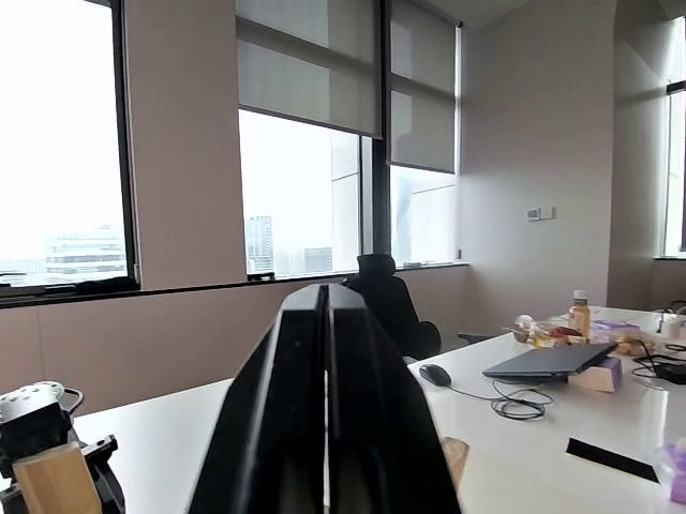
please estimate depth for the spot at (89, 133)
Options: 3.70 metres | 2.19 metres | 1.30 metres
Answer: 1.30 metres
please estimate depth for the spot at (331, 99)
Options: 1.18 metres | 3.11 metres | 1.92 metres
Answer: 1.92 metres
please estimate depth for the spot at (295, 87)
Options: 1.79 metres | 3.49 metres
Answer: 1.79 metres
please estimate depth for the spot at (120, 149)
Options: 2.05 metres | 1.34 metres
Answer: 1.34 metres
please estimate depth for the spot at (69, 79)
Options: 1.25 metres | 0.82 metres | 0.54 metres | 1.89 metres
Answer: 1.25 metres
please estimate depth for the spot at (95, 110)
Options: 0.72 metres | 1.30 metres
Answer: 1.30 metres
